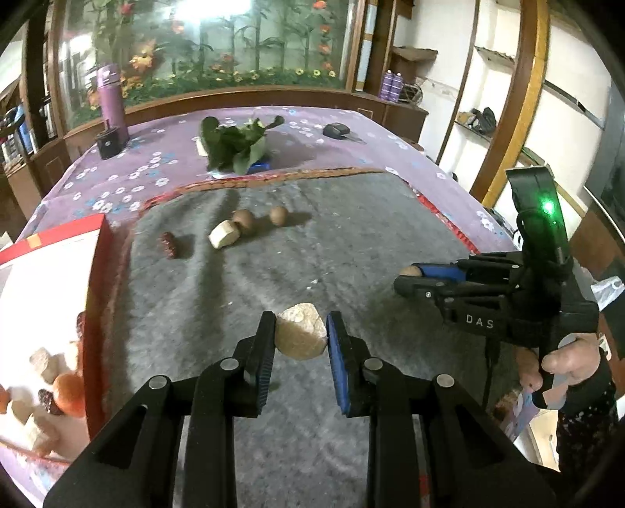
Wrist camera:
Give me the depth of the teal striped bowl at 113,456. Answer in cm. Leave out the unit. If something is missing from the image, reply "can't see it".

can't see it

How far would I have to move to get from the grey blanket at 312,242 to point 220,104 in a straight line in cm? Leave out the unit. If something is missing from the image, reply "can't see it".

125.7

For my depth test, please say which of point 133,322 and point 280,237 is the farther object.

point 280,237

Give a pixel on a red-edged box, and its distance along the optical axis in cm. If something is missing from the image, reply "can't see it".

99,281, 17.0 centimetres

